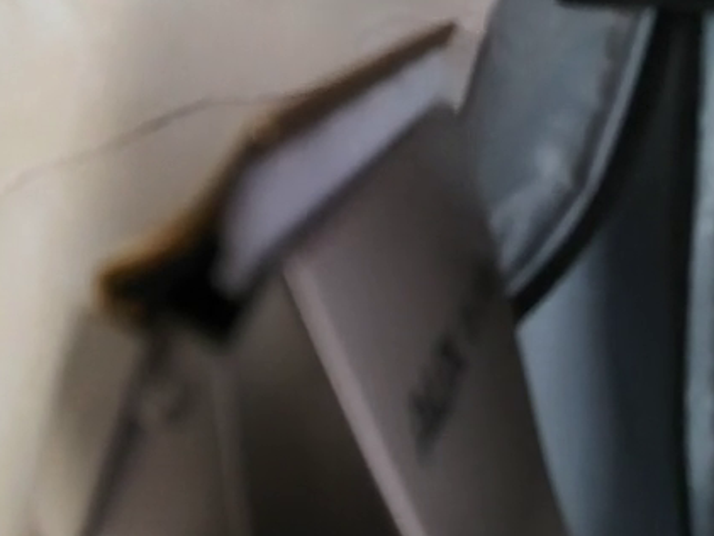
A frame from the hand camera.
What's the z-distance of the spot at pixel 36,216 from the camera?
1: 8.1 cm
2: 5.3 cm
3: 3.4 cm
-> 1
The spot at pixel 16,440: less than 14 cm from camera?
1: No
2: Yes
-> 2
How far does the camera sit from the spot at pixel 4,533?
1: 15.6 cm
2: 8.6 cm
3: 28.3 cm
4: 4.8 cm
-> 2
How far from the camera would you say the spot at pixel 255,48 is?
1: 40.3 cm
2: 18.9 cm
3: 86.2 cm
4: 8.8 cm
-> 4
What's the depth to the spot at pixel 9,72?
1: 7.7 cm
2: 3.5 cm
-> 1
